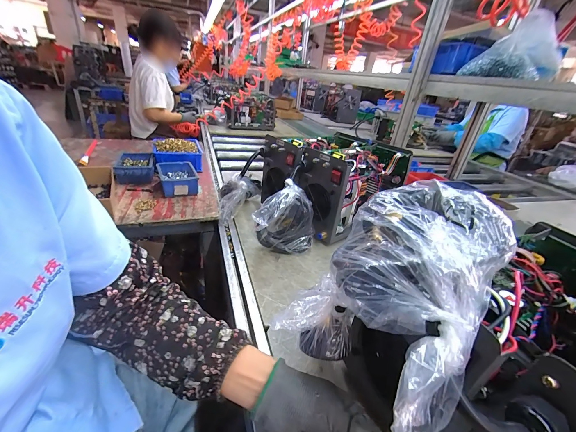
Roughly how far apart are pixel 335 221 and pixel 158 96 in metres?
1.403

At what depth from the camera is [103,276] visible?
0.274 m

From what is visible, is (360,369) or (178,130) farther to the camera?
(178,130)

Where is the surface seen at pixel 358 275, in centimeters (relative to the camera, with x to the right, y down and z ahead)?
(5.7, 4.9, 21.1)

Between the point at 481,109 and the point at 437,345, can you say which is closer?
the point at 437,345

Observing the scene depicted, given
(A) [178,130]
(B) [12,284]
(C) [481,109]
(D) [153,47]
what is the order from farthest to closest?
(D) [153,47] > (A) [178,130] > (C) [481,109] > (B) [12,284]

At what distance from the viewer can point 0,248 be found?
176 mm

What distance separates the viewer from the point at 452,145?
6.242ft

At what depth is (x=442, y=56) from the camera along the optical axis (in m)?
0.841

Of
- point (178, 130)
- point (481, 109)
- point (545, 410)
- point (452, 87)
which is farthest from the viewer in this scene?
point (178, 130)

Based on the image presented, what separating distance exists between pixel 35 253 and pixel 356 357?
13.28 inches

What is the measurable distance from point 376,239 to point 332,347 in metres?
0.116

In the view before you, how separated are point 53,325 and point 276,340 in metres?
0.267

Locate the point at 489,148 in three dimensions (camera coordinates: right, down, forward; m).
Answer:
(1.397, -0.464, 1.789)

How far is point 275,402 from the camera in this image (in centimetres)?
25.5

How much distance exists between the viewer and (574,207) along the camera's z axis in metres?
1.158

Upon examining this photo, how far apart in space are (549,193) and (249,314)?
1.651 metres

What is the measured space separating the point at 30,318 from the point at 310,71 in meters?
1.983

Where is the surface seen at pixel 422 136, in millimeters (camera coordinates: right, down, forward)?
(989, -588, 1907)

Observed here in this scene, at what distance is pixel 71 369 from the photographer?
31.9cm

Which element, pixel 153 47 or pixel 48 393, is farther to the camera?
pixel 153 47

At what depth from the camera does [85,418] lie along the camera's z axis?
28.8cm

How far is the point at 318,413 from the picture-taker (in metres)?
0.239
